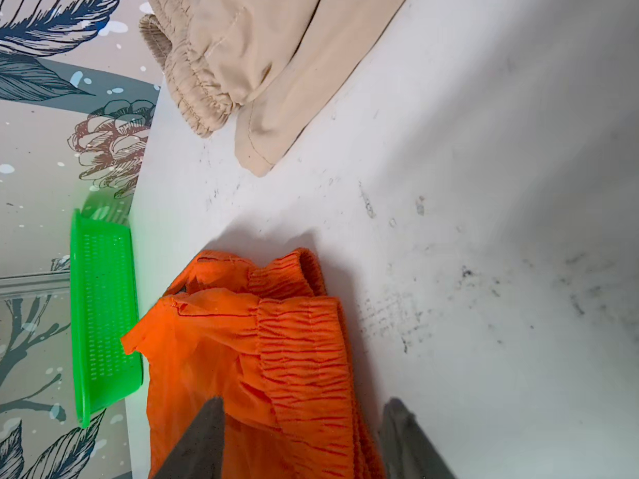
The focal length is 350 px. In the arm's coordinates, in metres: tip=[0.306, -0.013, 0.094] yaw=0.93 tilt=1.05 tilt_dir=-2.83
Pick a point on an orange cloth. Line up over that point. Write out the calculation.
Orange cloth: at (240, 336)
Where the gripper would land: (465, 355)
Gap right in the picture ≈ -0.110 m
Gap up in the picture ≈ -0.008 m, ignoring height (the point only appears above the landing spot because of the viewpoint)
Picture right, in the arm's axes = (cos(yaw), sin(yaw)) = (cos(0.93), sin(0.93)) = (0.598, 0.802)
Picture up, in the arm's axes = (-sin(yaw), cos(yaw)) = (-0.802, 0.598)
Move = gap right · picture right + gap up · picture up = -0.110 · (0.598, 0.802) + (-0.008) · (-0.802, 0.598) = (-0.059, -0.093) m
Target = tip + move = (0.306, -0.013) + (-0.059, -0.093) = (0.247, -0.106) m
Length of the move = √((-0.059)² + (-0.093)²) = 0.110 m
Lined up before the move (within 0.02 m)? 0.110 ≥ 0.02, so no
